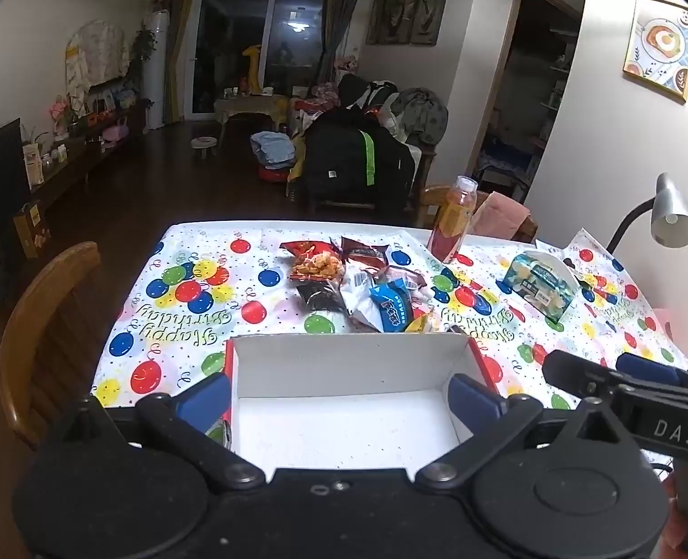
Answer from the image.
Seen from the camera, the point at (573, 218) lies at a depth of 1094 millimeters.
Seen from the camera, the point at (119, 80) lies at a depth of 2863 millimeters.
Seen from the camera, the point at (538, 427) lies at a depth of 79 millimeters.
